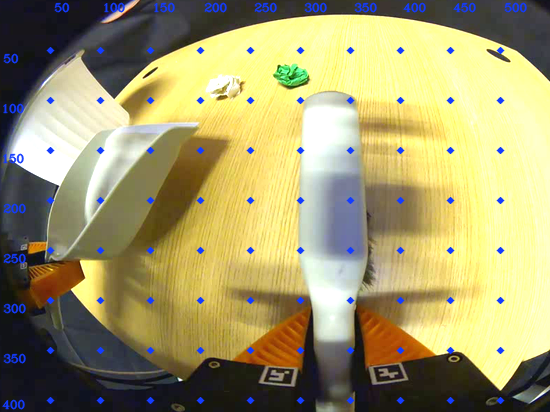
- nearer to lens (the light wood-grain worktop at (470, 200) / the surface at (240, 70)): the light wood-grain worktop at (470, 200)
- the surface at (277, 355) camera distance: 3.3 in
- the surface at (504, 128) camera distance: 5.2 in
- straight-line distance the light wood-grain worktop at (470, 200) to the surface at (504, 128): 5.3 in
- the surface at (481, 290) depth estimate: 4.1 in
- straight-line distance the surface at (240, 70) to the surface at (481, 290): 16.4 in
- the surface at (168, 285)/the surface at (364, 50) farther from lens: the surface at (364, 50)
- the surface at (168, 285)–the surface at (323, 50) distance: 15.3 in
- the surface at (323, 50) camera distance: 9.6 in
